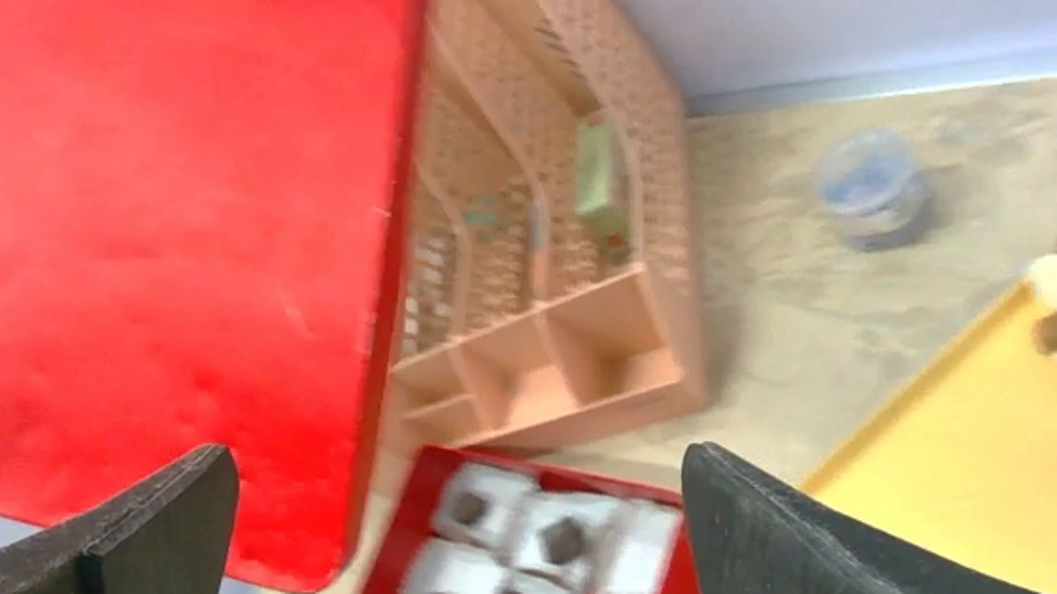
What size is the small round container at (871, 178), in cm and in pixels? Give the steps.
Physical size ≈ 7.3 cm
Edge pixels: (848, 140), (899, 243)
Size in the image = √((899 − 848)² + (243 − 140)²) = 115 px
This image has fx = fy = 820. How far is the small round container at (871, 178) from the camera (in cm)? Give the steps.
Distance = focal length × physical size / size in the image = 820 × 7.3 / 115 = 52.1 cm
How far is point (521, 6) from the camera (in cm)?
65.0
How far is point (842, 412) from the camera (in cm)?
49.7
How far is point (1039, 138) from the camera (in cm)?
49.6
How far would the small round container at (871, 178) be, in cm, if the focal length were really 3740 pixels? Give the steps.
Distance = focal length × physical size / size in the image = 3740 × 7.3 / 115 = 237.4 cm
